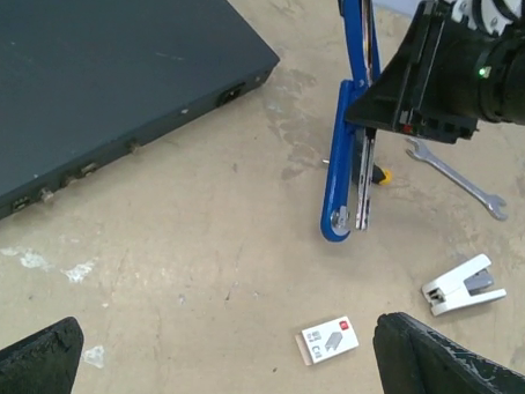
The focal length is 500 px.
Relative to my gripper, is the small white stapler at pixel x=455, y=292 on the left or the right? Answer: right
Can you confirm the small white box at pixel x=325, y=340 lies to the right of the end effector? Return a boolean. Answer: True
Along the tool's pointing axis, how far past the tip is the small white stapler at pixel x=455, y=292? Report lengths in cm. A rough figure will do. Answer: 24
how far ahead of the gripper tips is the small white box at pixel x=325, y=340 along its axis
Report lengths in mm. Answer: 156
